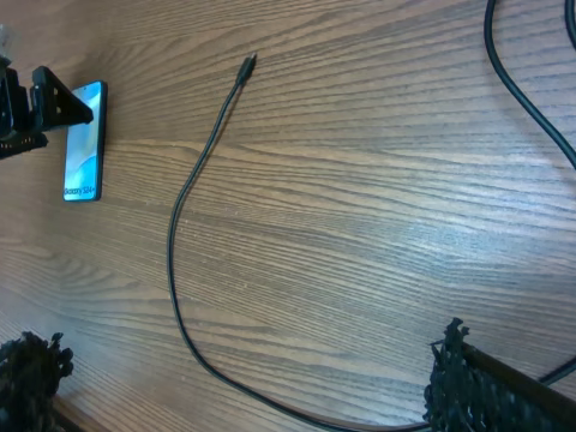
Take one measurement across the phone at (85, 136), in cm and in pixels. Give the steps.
Real size ≈ 15.6 cm
Opposite edges: (82, 200), (88, 83)
Apparent size = √((88 − 82)² + (200 − 83)²) = 117 px
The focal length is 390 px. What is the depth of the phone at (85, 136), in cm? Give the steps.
Depth = focal length × real size ÷ apparent size = 390 × 15.6 ÷ 117 = 52.0 cm
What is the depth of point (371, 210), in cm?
30.9
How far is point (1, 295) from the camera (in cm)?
62.3
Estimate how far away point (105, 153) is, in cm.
50.1
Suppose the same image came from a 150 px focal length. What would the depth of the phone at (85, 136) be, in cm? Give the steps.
Depth = focal length × real size ÷ apparent size = 150 × 15.6 ÷ 117 = 20.0 cm
